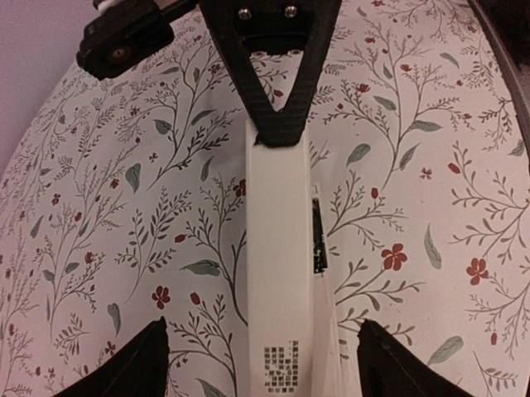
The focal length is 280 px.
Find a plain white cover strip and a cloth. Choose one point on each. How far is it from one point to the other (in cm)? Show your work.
Plain white cover strip: pixel (280, 276), depth ≈ 11.3 cm
Cloth: pixel (124, 189), depth ≈ 24.9 cm
Difference in the image plane ≈ 14.5 cm
Depth difference = 24.9 − 11.3 = 13.6 cm
Total distance = √(difference in the image plane² + depth difference²) = √(14.5² + 13.6²) = 19.9 cm
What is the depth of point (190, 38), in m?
0.346
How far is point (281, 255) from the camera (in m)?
0.115
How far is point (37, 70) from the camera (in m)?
0.392
